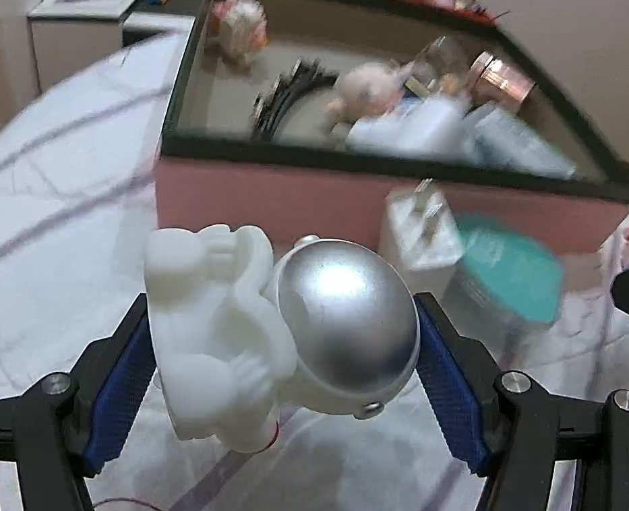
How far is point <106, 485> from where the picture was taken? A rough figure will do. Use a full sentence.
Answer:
From the viewpoint of this photo, point <106, 485> is 11 centimetres away.
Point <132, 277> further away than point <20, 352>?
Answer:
Yes
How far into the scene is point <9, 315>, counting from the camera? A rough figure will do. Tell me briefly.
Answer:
The camera depth at point <9, 315> is 13 centimetres.
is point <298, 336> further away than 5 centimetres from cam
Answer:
Yes
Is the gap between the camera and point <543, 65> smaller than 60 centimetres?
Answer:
No
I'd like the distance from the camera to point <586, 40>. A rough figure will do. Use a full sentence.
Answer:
Relative to the camera, point <586, 40> sits at a depth of 131 centimetres.
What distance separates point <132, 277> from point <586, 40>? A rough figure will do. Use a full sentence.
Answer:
The direct distance between point <132, 277> and point <586, 40> works out to 192 centimetres.
